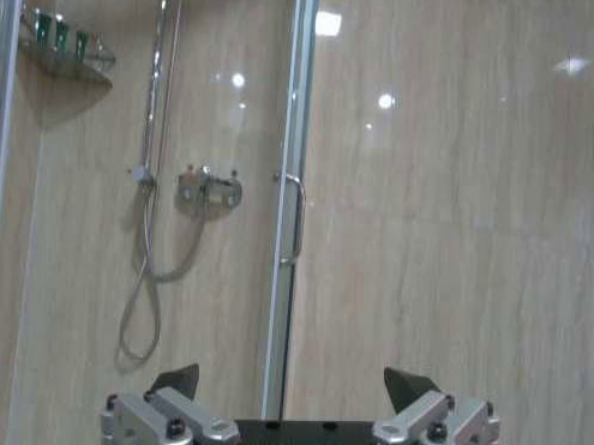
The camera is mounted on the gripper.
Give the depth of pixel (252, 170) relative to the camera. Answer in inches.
~48.8 inches
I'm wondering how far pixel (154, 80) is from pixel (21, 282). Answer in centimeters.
~61.7 centimeters
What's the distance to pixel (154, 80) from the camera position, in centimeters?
~122.9 centimeters
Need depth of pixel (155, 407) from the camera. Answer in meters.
~0.149 meters
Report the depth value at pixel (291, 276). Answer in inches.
~33.9 inches
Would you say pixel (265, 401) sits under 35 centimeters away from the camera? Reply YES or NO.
NO
